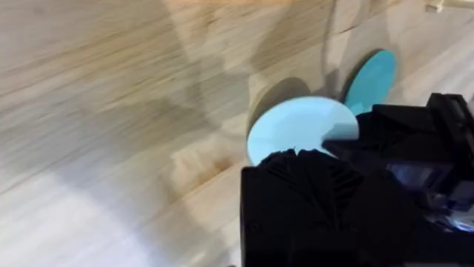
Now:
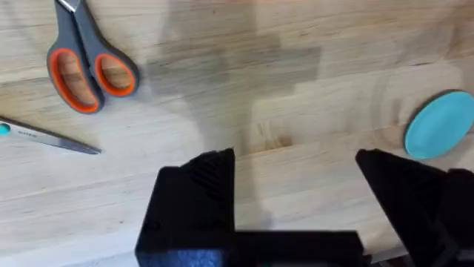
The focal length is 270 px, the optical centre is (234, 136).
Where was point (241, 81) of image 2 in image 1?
[137, 113]
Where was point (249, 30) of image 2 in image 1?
[124, 33]
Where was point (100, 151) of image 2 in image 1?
out of view
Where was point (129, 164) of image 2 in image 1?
out of view
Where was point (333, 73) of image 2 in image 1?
[261, 64]
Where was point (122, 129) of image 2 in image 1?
out of view
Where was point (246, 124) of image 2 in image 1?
[165, 166]
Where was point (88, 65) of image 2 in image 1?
out of view
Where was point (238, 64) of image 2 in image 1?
[124, 89]
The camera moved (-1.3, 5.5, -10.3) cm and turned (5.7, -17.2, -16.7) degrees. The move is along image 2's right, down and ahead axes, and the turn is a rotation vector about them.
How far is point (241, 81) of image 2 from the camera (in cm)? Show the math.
Match in image 1: (137, 113)
Lens distortion: small
Corrected for the turn = (137, 113) rotated by (-5.7, 17.2, 16.7) degrees = (227, 126)
Shift in y = 126 - 81 = 45 px
Pixels from centre = 126 - 136 = -10 px
Depth = (focal length * move down - pixels from centre * move ahead) / shift = (270 * 5.5 - (-10) * (-10.3)) / 45 = (1485 - 103) / 45 = 1382 / 45 = 30.7 cm
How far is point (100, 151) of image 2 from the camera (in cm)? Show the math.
Match in image 1: out of view, so can't triangulate
Estimated depth ~ 31.5 cm
